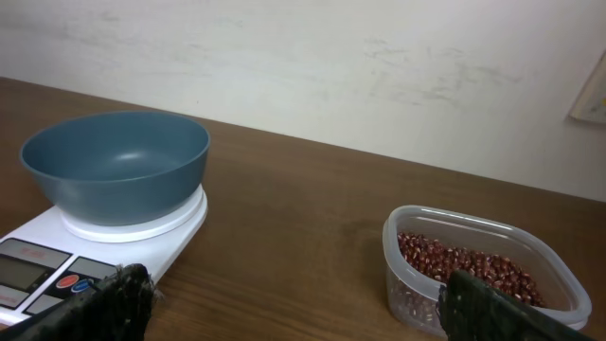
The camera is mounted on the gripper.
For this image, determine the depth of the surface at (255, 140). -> It's about 0.607 m away.
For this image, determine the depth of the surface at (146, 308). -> It's about 0.093 m away.
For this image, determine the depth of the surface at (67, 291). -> It's about 0.252 m away.
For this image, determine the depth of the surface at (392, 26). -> It's about 0.519 m away.
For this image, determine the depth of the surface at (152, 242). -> It's about 0.303 m away.
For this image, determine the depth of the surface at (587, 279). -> It's about 0.380 m away.
